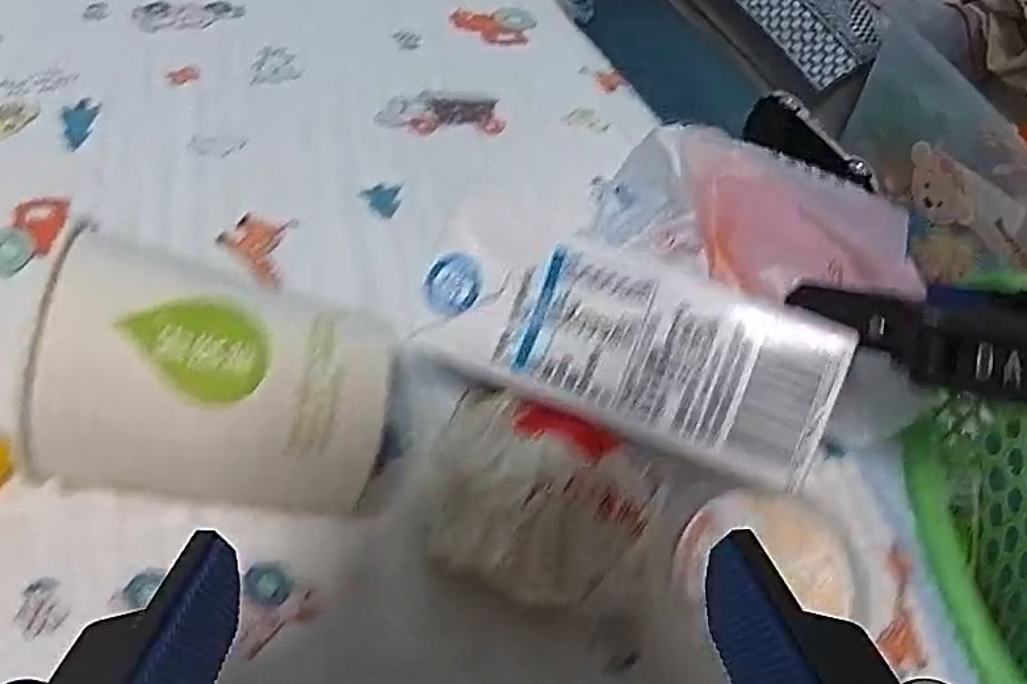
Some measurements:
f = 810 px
Edge to edge, the paper cup at (174, 381) spans 5.2cm.
From the viewpoint of this photo, the paper cup at (174, 381) is 16.5cm away.
